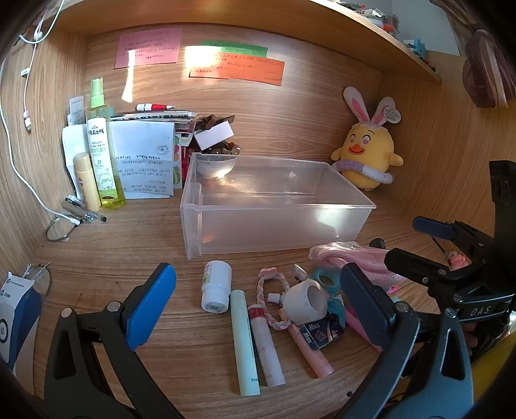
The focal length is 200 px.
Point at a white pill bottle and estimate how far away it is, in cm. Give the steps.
Pixel: (217, 285)
Endpoints: (201, 285), (231, 288)
Size in the image = sqrt((231 - 201)**2 + (288 - 285)**2) = 30 px
True size ~ 2.8 cm
Depth = focal length * true size / size in the image = 200 * 2.8 / 30 = 18.7 cm
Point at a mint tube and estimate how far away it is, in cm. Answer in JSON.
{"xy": [245, 341], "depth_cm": 14.0}
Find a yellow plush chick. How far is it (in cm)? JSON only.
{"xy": [368, 155], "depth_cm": 40.4}
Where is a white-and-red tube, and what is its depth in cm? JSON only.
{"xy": [266, 347], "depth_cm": 13.7}
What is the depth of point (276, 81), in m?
0.386
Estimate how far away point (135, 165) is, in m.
0.276
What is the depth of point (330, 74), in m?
0.395
